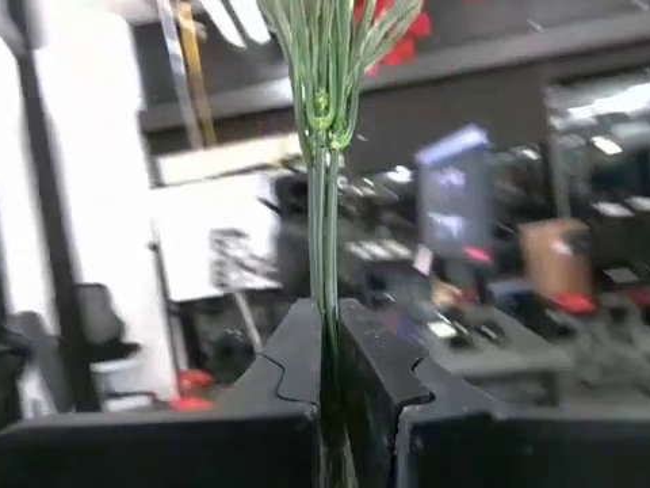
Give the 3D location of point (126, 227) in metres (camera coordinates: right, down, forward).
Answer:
(-1.575, -0.134, 3.376)

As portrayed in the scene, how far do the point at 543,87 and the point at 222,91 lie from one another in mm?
2442

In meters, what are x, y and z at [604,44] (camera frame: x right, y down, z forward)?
(2.009, -1.441, 3.272)

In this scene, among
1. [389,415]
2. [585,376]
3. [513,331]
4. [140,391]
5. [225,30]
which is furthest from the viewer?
[140,391]

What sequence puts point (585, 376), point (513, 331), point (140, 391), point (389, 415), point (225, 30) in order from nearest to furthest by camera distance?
point (389, 415), point (513, 331), point (225, 30), point (585, 376), point (140, 391)

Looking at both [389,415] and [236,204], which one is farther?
[236,204]

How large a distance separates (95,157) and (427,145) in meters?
2.618

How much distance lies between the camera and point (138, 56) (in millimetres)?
3475

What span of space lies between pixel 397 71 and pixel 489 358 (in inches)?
113.39

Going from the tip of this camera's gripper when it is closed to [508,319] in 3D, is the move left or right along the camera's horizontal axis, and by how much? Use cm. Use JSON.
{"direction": "right", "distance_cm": 47.1}

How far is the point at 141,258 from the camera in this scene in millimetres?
3372

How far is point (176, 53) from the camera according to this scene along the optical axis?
3.445 m

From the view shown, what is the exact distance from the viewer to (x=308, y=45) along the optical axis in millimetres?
106

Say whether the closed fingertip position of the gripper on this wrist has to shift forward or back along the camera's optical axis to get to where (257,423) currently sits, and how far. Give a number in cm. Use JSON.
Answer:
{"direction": "back", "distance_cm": 7.4}

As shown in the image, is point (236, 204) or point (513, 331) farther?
point (236, 204)

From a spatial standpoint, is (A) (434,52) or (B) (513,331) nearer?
(B) (513,331)

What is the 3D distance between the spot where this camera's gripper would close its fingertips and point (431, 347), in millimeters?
1031

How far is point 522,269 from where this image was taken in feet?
8.591

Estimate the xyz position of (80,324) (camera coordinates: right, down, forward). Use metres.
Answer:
(-0.369, 0.122, 0.635)

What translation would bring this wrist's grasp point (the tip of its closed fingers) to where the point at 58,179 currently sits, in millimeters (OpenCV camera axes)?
(-415, -118, 540)

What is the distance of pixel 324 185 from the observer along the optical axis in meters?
0.110

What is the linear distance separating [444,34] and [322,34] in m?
3.687

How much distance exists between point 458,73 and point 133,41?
2.602 metres

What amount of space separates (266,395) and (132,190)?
12.063 feet

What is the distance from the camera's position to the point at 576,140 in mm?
3344

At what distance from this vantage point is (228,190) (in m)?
3.142

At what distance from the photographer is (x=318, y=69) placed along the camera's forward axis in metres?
0.107
